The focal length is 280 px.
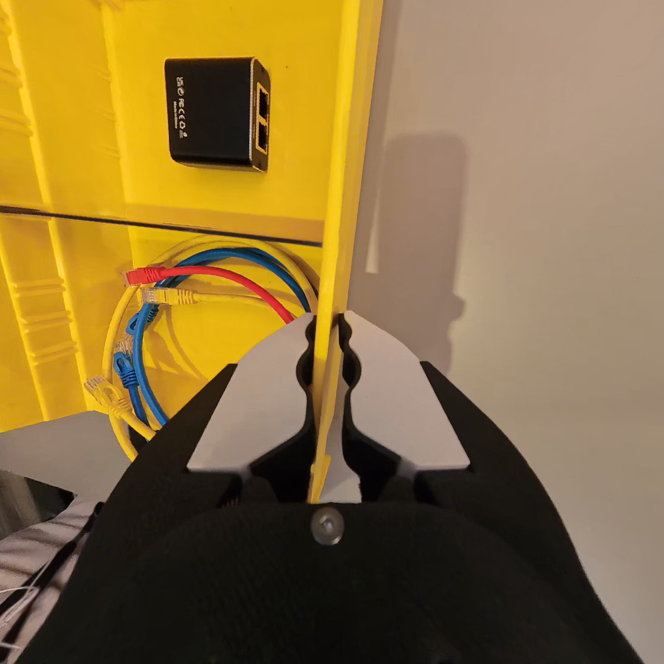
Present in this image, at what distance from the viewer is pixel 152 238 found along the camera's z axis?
216 millimetres

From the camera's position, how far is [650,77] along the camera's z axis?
12.8 centimetres

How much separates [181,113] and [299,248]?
0.319 ft

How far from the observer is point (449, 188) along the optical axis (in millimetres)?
161

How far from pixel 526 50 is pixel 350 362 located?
17.7 centimetres

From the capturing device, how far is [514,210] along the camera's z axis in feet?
0.513

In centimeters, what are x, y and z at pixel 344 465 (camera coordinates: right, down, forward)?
(1.1, 11.4, 23.9)

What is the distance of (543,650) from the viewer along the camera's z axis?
3.8cm

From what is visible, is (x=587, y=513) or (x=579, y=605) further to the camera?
(x=587, y=513)

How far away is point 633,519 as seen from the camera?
0.186 m

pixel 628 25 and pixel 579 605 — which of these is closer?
pixel 579 605

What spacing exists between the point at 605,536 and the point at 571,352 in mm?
141

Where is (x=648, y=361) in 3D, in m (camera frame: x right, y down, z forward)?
(0.181, 0.017, 0.159)

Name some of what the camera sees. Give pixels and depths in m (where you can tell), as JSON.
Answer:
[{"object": "small black switch", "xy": [215, 113], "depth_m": 0.153}, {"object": "yellow bin", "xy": [353, 180]}]

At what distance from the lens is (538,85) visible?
0.139 metres

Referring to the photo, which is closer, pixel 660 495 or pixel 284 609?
pixel 284 609

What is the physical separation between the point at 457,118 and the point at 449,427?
0.165 m

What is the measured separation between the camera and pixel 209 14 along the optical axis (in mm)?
164
